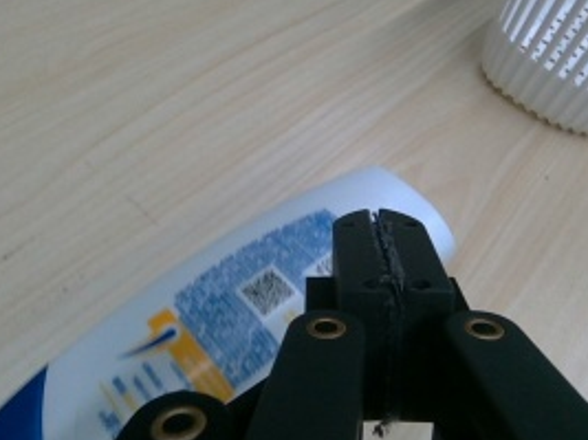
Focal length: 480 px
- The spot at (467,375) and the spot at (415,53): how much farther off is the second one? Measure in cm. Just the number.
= 20.9
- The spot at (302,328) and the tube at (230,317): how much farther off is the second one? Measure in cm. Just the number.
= 7.5
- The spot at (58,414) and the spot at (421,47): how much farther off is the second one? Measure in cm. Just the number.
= 14.5
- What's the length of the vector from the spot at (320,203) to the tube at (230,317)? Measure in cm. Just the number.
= 5.4
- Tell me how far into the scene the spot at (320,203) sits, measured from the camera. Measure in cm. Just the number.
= 17.4
